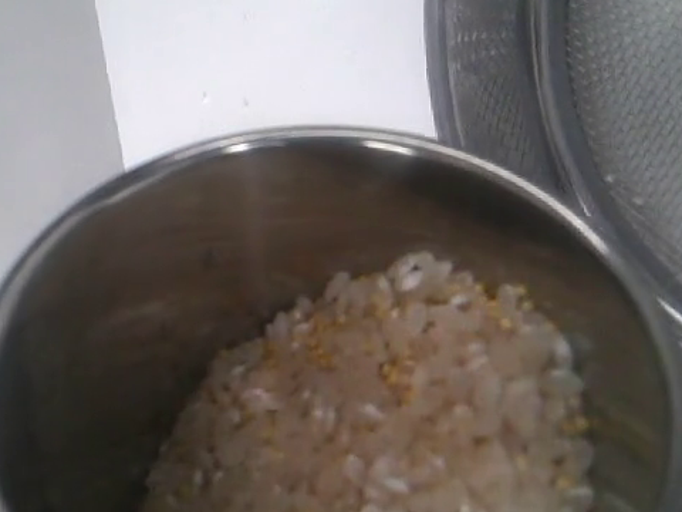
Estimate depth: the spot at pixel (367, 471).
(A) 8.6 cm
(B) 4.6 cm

A

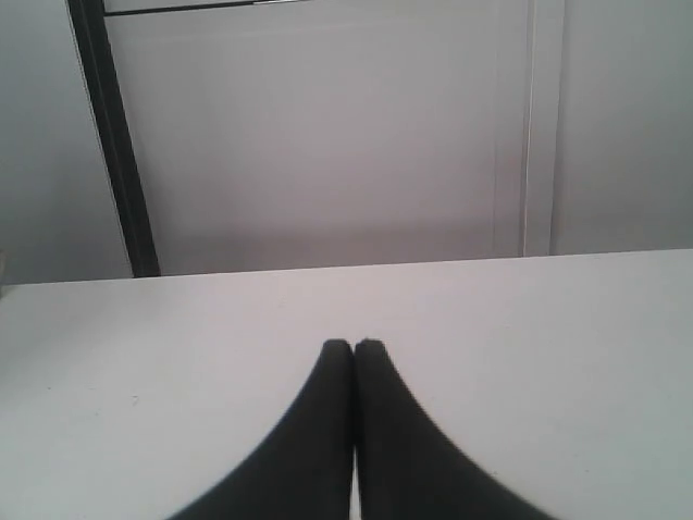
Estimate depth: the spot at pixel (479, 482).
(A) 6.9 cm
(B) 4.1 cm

A

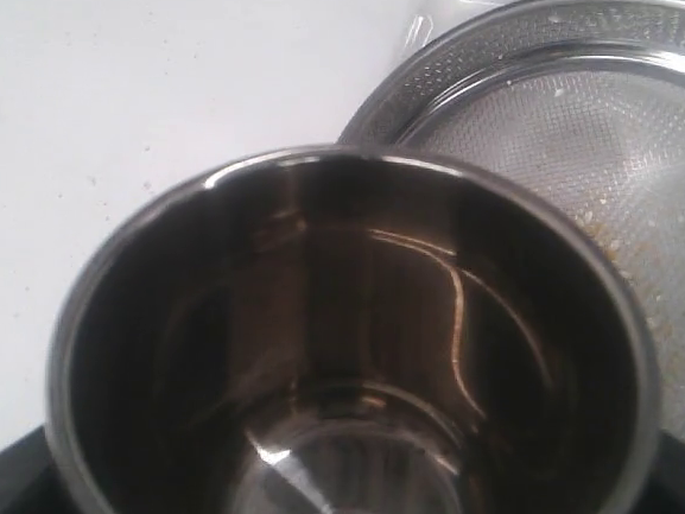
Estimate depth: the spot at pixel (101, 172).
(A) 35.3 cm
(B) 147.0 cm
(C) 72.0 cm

A

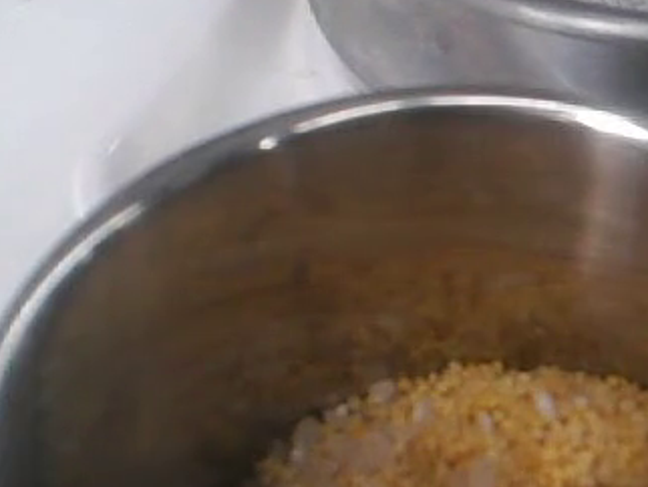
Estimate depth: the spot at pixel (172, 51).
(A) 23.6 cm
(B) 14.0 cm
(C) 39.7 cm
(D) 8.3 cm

A

